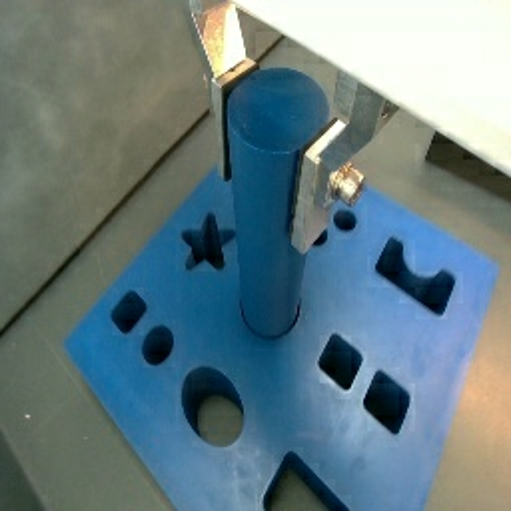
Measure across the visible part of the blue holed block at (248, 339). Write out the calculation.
Real size: about 24.5 cm
Edges: (106, 295), (453, 404)
Size in pixels = sqrt((453 - 106)^2 + (404 - 295)^2) = 364 px
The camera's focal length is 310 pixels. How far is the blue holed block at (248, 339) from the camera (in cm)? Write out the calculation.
Distance from the camera = focal length * real size / size in pixels = 310 * 24.5 / 364 = 20.9 cm
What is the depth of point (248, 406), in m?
0.197
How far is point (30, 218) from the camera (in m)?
0.294
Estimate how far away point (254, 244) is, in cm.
15.2
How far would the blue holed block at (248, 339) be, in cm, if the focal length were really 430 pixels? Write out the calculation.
Distance from the camera = focal length * real size / size in pixels = 430 * 24.5 / 364 = 28.9 cm
